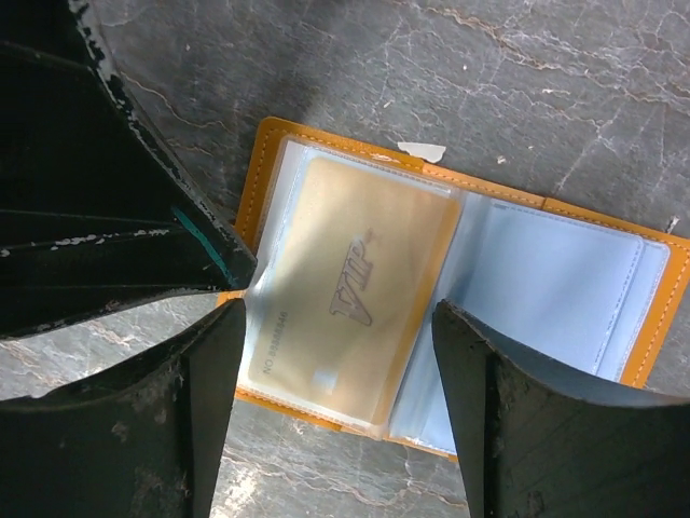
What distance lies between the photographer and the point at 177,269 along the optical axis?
0.407 feet

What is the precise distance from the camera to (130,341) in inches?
6.52

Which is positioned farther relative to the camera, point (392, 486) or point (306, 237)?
point (392, 486)

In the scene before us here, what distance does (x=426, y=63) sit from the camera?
0.473 ft

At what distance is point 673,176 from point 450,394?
0.110m

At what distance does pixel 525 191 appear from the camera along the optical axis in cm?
14.9

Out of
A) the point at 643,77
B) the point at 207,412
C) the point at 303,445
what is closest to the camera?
the point at 207,412

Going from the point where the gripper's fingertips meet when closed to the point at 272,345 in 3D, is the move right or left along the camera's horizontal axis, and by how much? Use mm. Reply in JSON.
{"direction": "left", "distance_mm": 24}

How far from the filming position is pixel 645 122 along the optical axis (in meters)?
0.144

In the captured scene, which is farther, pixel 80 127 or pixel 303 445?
pixel 303 445

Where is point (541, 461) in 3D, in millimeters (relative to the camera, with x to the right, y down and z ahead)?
(33, 33, 70)

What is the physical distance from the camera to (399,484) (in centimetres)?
17.0

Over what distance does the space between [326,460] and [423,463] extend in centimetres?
3.9

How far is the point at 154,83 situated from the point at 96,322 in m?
0.094

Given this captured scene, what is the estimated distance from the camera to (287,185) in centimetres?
14.9

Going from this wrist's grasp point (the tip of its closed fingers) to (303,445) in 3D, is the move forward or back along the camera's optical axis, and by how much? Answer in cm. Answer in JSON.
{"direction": "forward", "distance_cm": 2.0}

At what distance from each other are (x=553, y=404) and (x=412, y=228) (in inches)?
3.45

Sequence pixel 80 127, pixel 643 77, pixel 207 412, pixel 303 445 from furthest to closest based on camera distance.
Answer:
pixel 303 445, pixel 643 77, pixel 207 412, pixel 80 127

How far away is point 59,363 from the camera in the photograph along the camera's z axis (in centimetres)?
16.9

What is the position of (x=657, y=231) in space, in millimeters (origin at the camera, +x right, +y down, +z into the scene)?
(112, -10, 149)

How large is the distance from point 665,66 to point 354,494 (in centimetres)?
19.4

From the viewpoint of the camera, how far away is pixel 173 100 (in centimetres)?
15.0

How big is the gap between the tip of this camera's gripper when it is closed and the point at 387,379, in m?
0.033

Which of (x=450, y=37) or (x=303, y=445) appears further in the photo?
(x=303, y=445)

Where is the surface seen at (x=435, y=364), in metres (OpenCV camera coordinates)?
(0.033, 0.038, 0.153)

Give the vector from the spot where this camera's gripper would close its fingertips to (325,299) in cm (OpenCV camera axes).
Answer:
(-0.4, -0.4, 0.3)

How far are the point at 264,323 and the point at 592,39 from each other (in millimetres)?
150
